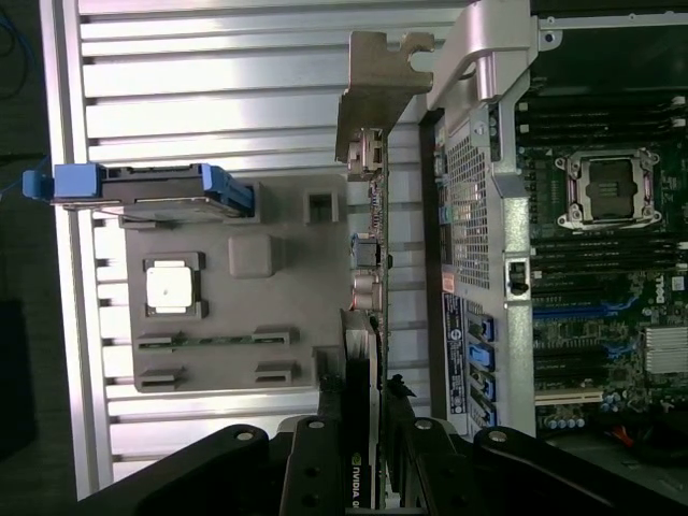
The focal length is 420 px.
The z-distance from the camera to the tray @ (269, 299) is 42cm.
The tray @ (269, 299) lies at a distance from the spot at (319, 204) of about 11cm.
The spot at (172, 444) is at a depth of 43cm.
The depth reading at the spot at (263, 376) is 40cm.
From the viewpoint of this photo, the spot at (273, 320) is 42cm away.
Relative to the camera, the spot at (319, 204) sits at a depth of 40cm.
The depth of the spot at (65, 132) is 42cm.
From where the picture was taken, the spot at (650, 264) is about 41cm away.
